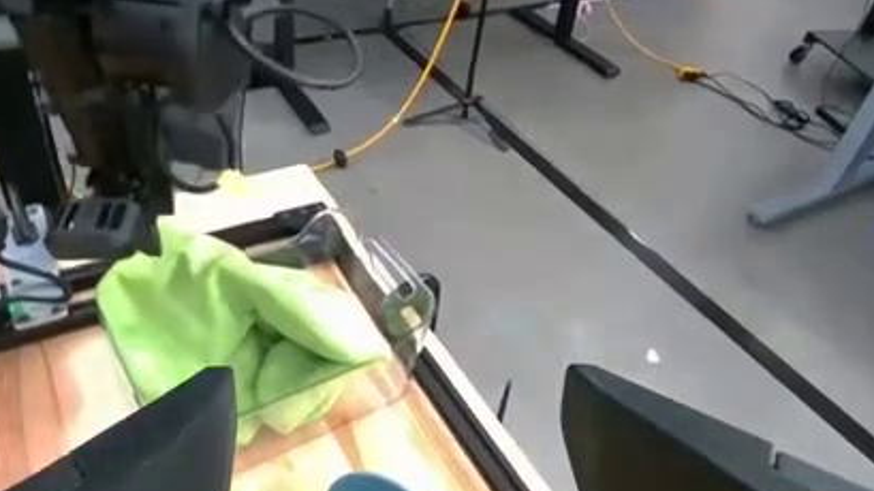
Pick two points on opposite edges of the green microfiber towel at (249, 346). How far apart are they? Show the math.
True size ≈ 22.3 cm
Opposite edges: (99, 285), (340, 384)
Size in pixels = √((340 - 99)² + (384 - 285)²) = 261 px
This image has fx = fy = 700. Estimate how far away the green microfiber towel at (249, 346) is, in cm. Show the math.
Distance from the camera = focal length · true size / size in pixels = 700 · 22.3 / 261 = 59.8 cm
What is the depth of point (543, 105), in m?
2.915
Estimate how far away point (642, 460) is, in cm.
8.3
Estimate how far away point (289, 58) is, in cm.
289.6
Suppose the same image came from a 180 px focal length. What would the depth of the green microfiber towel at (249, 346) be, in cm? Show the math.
Distance from the camera = focal length · true size / size in pixels = 180 · 22.3 / 261 = 15.4 cm
